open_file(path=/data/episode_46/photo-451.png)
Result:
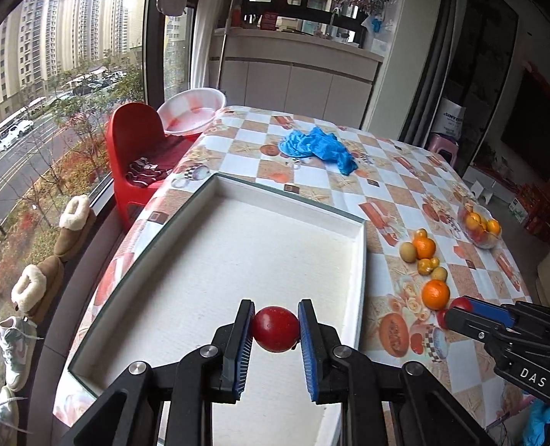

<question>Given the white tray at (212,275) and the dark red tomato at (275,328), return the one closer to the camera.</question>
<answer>The dark red tomato</answer>
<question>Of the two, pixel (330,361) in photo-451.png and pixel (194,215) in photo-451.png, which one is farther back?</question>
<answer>Pixel (194,215) in photo-451.png</answer>
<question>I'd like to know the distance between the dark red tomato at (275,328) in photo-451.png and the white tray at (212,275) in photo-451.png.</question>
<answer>Approximately 0.149 metres</answer>
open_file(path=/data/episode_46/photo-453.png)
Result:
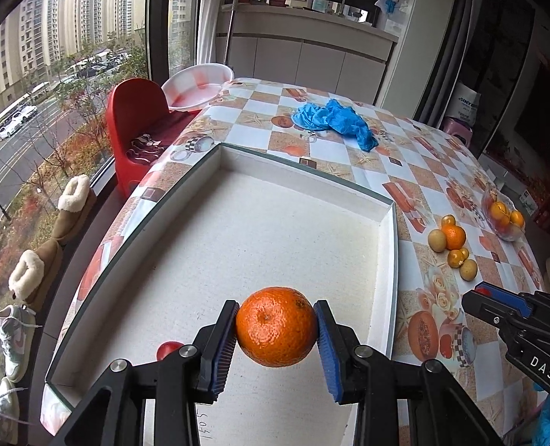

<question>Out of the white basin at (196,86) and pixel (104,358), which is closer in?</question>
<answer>Pixel (104,358)</answer>
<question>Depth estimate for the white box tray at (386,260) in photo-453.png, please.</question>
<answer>Approximately 0.198 metres</answer>
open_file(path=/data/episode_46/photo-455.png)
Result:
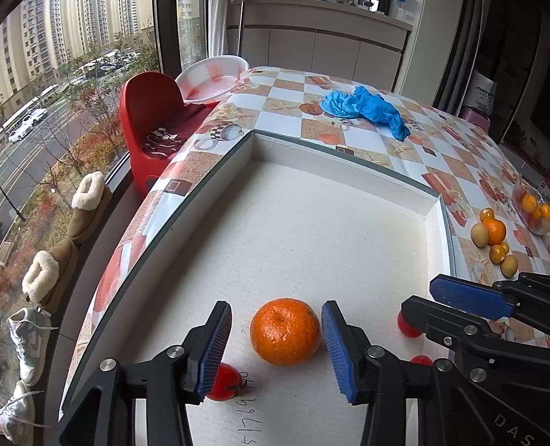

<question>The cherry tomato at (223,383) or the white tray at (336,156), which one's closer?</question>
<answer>The cherry tomato</answer>
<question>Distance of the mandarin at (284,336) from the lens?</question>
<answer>Approximately 0.106 metres</answer>
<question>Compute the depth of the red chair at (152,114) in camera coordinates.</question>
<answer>Approximately 0.717 metres</answer>
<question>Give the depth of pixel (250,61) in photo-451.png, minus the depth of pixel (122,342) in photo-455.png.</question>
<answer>1.212 metres</answer>
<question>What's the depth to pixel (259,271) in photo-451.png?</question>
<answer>Approximately 0.246 metres</answer>
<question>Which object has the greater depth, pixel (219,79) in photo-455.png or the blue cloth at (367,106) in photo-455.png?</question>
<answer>Pixel (219,79) in photo-455.png</answer>
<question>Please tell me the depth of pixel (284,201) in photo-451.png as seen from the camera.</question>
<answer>Approximately 0.307 metres</answer>
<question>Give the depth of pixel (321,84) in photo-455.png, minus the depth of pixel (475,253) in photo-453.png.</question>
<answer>0.217 metres</answer>
